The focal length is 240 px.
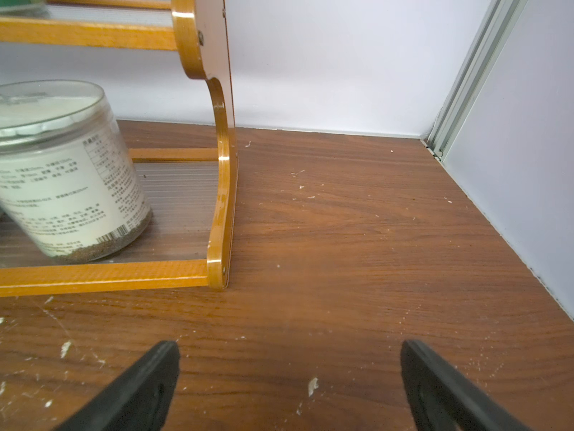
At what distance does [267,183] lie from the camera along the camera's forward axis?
0.323 metres

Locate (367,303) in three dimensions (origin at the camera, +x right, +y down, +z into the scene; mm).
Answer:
(68, 69, 206)

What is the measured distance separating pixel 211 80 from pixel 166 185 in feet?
0.560

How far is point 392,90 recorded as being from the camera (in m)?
0.419

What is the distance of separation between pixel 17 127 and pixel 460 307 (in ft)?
1.083

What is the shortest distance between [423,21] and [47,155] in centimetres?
46.9

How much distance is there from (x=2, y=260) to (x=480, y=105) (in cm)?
58.6

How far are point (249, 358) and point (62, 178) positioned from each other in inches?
6.40

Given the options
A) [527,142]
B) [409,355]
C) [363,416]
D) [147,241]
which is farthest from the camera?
[527,142]

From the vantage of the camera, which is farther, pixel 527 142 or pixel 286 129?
pixel 286 129

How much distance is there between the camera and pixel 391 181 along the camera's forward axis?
357 mm

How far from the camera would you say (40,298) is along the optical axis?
182 millimetres

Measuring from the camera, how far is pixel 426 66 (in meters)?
0.398

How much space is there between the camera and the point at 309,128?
17.91 inches

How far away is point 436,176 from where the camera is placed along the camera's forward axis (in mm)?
381

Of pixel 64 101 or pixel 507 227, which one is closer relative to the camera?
pixel 64 101

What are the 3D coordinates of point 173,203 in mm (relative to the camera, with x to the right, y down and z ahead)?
(-129, -13, 269)

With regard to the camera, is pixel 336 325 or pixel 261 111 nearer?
pixel 336 325

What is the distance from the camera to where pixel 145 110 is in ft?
1.399

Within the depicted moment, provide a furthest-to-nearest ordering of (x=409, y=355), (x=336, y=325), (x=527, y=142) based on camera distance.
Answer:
(x=527, y=142), (x=336, y=325), (x=409, y=355)

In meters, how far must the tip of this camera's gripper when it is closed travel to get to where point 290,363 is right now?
0.084

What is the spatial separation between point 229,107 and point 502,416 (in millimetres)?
234

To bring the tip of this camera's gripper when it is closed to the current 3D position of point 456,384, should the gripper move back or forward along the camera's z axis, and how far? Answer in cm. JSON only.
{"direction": "back", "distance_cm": 2.9}

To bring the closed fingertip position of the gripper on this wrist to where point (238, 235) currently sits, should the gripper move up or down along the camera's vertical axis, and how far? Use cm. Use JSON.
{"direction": "up", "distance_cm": 3.2}

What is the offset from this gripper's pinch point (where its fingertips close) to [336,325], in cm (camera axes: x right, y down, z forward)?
(4.1, 2.9, 9.4)

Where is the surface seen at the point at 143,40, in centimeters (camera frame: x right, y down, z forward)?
(-7.3, -8.3, 12.0)

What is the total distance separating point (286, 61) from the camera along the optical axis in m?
0.386
